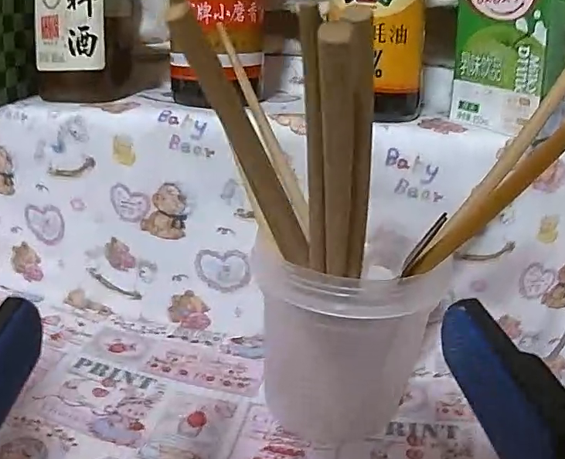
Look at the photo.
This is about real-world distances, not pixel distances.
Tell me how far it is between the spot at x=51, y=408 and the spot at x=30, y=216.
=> approx 14.2 centimeters
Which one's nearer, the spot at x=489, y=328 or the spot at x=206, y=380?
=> The spot at x=489, y=328.
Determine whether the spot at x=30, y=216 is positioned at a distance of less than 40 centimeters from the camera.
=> yes
